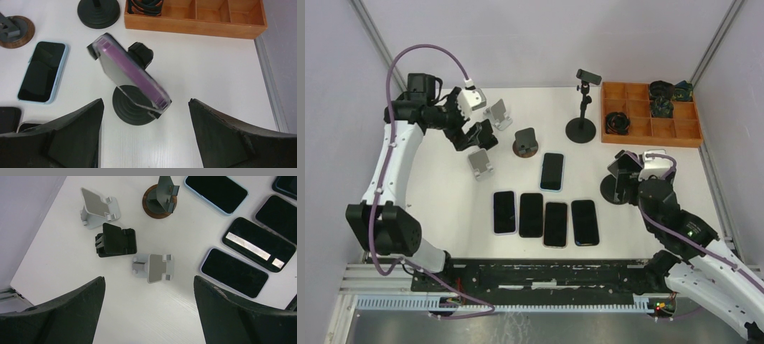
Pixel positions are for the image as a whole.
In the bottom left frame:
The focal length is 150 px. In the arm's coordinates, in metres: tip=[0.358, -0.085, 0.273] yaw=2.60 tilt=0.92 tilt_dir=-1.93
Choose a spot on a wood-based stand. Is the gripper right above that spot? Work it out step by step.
Wood-based stand: pixel (160, 199)
Going straight down, the gripper lands at: (172, 269)
Offset right in the picture ~ -0.014 m
Offset up in the picture ~ 0.147 m
Picture right, in the arm's axes = (cos(yaw), sin(yaw)) = (cos(2.60), sin(2.60)) = (-0.857, 0.516)
Picture up, in the arm's axes = (-sin(yaw), cos(yaw)) = (-0.516, -0.857)
Move = offset right * picture right + offset up * picture up = -0.014 * (-0.857, 0.516) + 0.147 * (-0.516, -0.857) = (-0.064, -0.133) m
Target = tip + move = (0.358, -0.085) + (-0.064, -0.133) = (0.294, -0.218) m
Distance to move = sqrt((-0.064)**2 + (-0.133)**2) = 0.148 m
Lined up (within 0.02 m)? 0.148 >= 0.02, so no
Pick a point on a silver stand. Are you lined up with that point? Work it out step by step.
Silver stand: pixel (153, 267)
Going straight down, the gripper lands at: (172, 269)
Offset right in the picture ~ -0.031 m
Offset up in the picture ~ 0.006 m
Picture right, in the arm's axes = (cos(yaw), sin(yaw)) = (cos(2.60), sin(2.60)) = (-0.857, 0.516)
Picture up, in the arm's axes = (-sin(yaw), cos(yaw)) = (-0.516, -0.857)
Move = offset right * picture right + offset up * picture up = -0.031 * (-0.857, 0.516) + 0.006 * (-0.516, -0.857) = (0.023, -0.021) m
Target = tip + move = (0.358, -0.085) + (0.023, -0.021) = (0.381, -0.106) m
Distance to move = sqrt(0.023**2 + (-0.021)**2) = 0.031 m
Lined up (within 0.02 m)? 0.031 >= 0.02, so no
